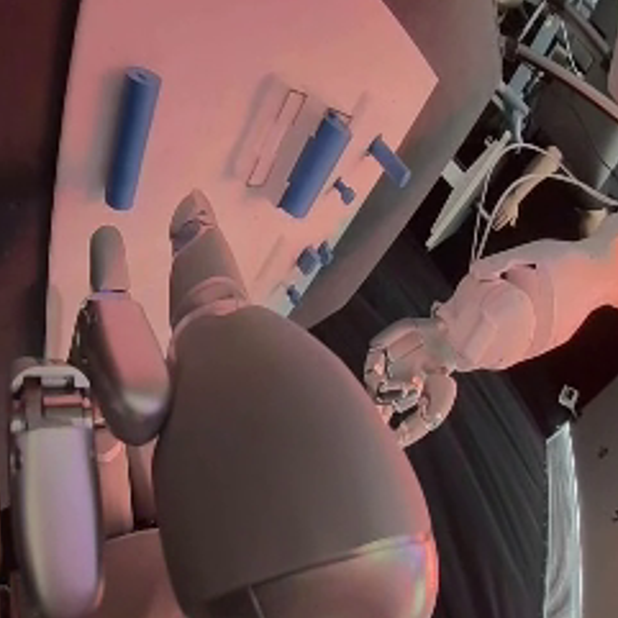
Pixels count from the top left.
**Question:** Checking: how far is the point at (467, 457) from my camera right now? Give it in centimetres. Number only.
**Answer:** 171.1

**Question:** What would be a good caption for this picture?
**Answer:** Robot hand reaching toward blue parts

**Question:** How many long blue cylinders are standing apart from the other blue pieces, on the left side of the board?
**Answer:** Just one

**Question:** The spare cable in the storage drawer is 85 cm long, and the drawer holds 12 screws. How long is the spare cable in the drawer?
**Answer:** The spare cable is 85 cm long.

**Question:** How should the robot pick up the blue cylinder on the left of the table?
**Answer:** Grip it gently around the middle of its length so that it doesn't roll or slip.

